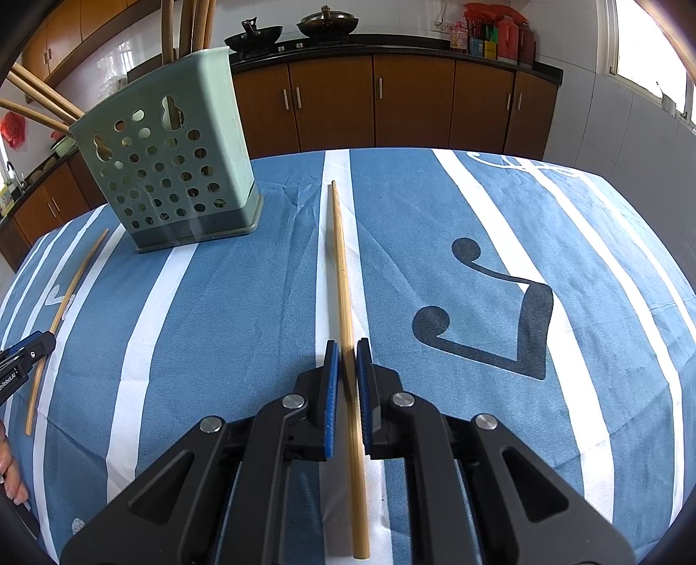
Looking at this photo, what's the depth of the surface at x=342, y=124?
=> 1126 mm
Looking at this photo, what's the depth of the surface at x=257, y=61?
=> 820 mm
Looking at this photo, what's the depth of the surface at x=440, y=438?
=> 61 mm
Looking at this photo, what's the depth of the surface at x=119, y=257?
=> 195 mm
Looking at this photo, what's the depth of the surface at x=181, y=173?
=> 148 mm
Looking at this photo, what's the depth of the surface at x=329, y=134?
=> 1155 mm
